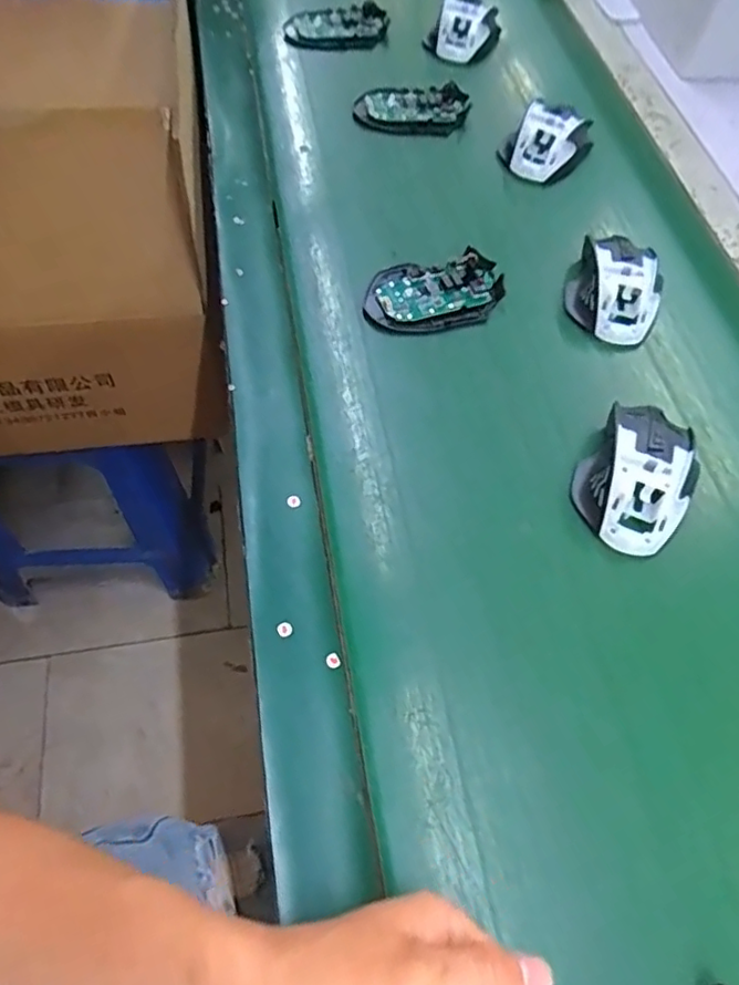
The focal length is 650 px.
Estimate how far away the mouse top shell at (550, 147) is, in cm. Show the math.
Endpoints: (572, 108), (523, 181)
Actual span ≈ 8.6 cm
Span in pixels = √((572 − 523)² + (181 − 108)²) = 88 px
Distance = focal length × actual span / span in pixels = 650 × 8.6 / 88 = 63.5 cm
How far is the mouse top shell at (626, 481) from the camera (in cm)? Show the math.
Endpoints: (672, 422), (600, 542)
Actual span ≈ 9.5 cm
Span in pixels = √((672 − 600)² + (542 − 422)²) = 140 px
Distance = focal length × actual span / span in pixels = 650 × 9.5 / 140 = 44.1 cm
